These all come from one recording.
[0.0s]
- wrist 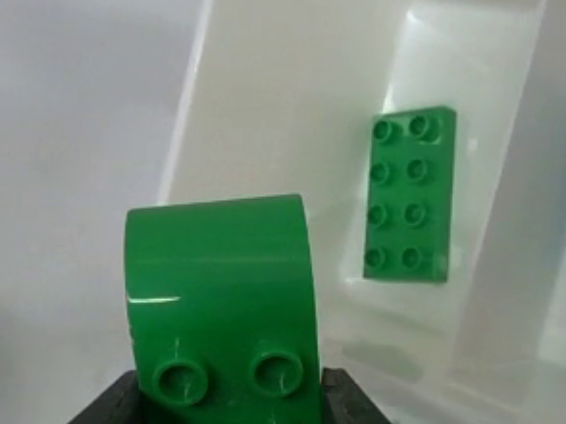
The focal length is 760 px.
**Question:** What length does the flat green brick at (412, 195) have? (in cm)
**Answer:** approx. 6.2 centimeters

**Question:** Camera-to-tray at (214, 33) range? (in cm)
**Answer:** approx. 24.2 centimeters

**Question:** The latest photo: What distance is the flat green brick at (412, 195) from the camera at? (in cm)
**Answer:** approx. 27.8 centimeters

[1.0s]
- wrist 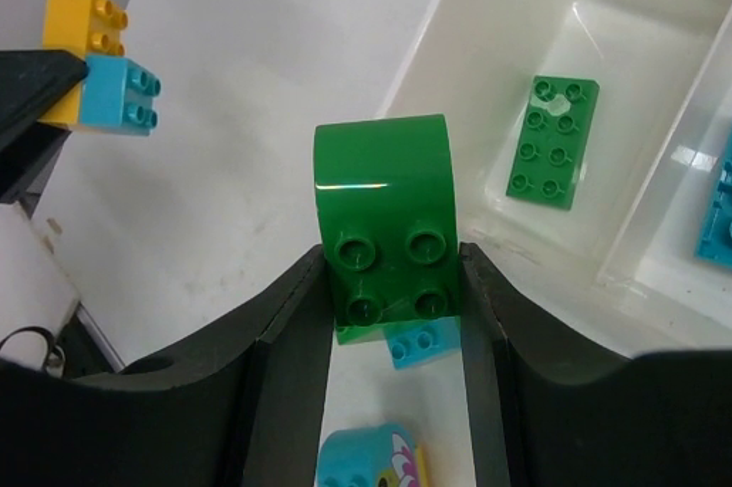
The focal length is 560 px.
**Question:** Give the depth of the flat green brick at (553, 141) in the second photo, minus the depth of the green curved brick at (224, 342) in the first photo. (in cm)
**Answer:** 14.4 centimeters

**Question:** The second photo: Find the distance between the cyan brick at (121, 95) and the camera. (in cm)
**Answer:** approx. 24.6 centimeters

